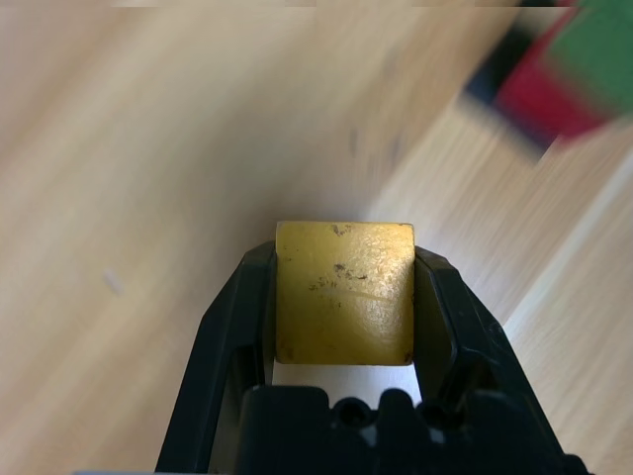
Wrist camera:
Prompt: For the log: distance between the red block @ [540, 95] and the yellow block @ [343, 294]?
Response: 11.5 centimeters.

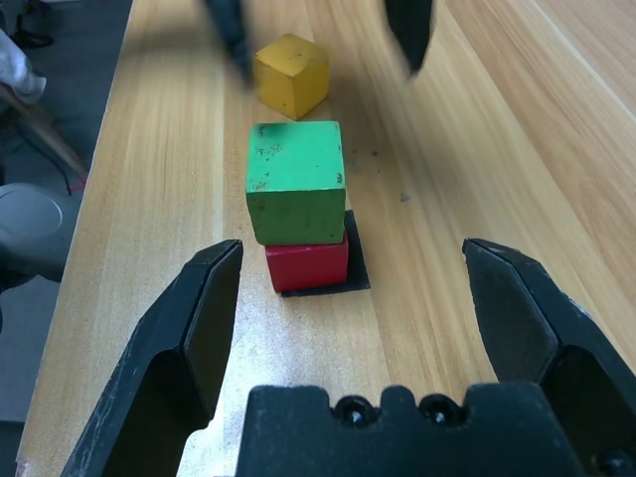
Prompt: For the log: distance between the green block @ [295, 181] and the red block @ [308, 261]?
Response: 4.8 centimeters.

